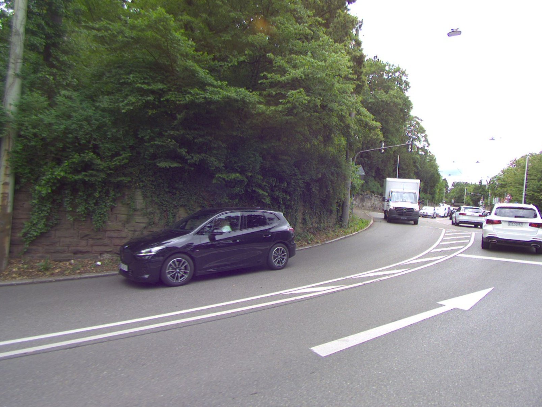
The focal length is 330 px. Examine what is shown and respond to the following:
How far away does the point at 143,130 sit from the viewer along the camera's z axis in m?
8.78

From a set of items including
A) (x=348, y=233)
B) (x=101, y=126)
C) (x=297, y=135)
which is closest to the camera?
(x=101, y=126)

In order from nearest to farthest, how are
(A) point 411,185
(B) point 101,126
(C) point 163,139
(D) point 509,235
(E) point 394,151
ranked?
1. (B) point 101,126
2. (C) point 163,139
3. (D) point 509,235
4. (A) point 411,185
5. (E) point 394,151

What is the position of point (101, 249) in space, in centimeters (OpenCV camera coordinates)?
(-447, 116, 896)

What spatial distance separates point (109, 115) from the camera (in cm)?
851

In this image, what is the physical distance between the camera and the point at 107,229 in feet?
29.6

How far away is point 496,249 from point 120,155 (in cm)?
1215

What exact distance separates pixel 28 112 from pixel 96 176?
6.12 feet

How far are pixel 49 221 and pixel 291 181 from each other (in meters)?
7.42

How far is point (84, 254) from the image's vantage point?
8767 millimetres

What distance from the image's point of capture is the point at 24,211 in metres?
8.14

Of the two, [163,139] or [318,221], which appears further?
[318,221]

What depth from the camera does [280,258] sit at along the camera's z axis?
8.75 meters

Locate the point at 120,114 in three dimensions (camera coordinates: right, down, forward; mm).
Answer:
(-3823, -2169, 8667)

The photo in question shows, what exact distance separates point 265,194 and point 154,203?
4030 mm

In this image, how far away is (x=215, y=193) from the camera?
10.8 metres

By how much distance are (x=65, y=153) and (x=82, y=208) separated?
4.39ft

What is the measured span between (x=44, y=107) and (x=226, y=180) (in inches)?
200

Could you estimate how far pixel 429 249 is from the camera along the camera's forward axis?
434 inches

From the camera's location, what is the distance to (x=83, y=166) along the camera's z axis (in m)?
8.30

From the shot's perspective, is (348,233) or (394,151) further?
(394,151)

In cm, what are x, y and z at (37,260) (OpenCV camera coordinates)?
(-532, 126, 781)

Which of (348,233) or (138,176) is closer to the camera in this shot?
(138,176)
